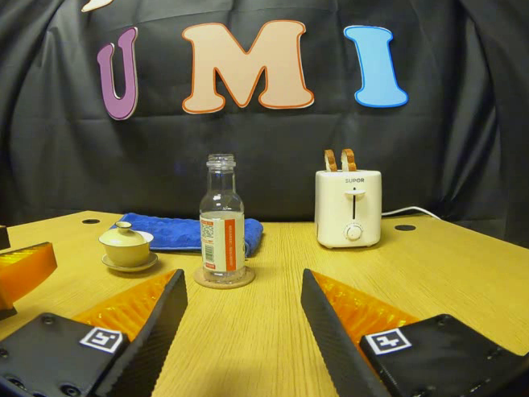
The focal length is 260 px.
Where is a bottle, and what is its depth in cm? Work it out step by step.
Position in the image: (221, 208)
Endpoints: (200, 219), (243, 217)
Apparent size = √((243 - 200)² + (219 - 217)²) = 43 px
Actual size ≈ 5.6 cm
Distance = focal length · actual size / apparent size = 260 · 5.6 / 43 = 33.9 cm
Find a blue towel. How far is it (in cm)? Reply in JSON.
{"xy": [177, 232], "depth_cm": 48.6}
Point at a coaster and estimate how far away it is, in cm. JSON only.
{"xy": [199, 272], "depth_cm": 34.5}
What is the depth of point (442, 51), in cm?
58.1
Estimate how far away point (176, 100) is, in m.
0.670
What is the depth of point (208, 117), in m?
0.663
